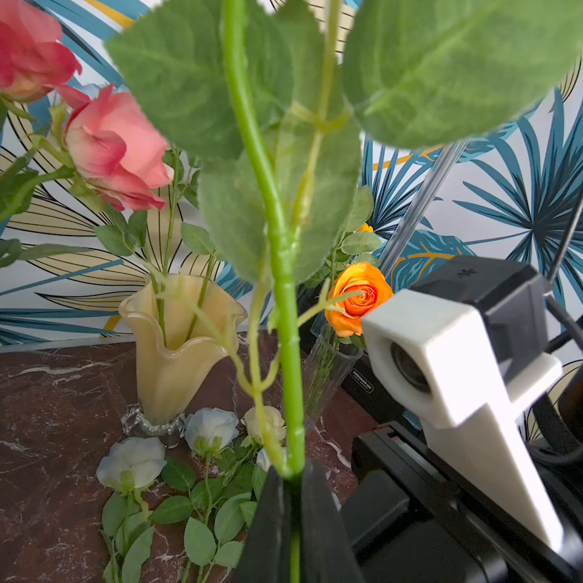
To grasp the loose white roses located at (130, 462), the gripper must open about 0.07 metres.
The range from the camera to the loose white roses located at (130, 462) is 0.41 metres.
